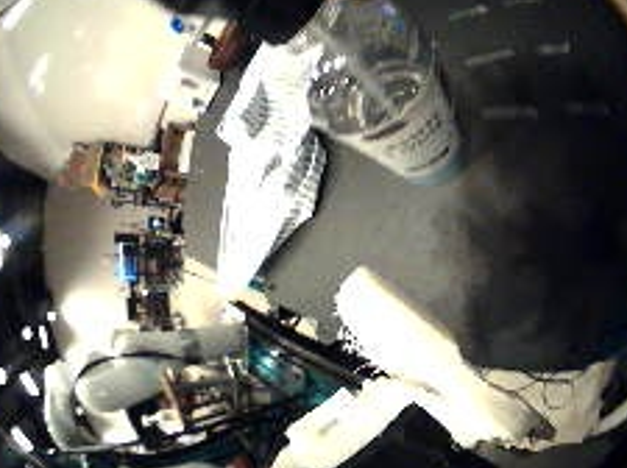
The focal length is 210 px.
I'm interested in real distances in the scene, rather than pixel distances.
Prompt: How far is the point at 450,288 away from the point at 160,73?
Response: Straight line: 1.474 metres.

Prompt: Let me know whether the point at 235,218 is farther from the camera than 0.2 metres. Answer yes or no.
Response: Yes

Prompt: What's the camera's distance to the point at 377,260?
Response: Maybe 0.207 metres.

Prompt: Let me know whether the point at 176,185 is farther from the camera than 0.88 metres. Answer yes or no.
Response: Yes

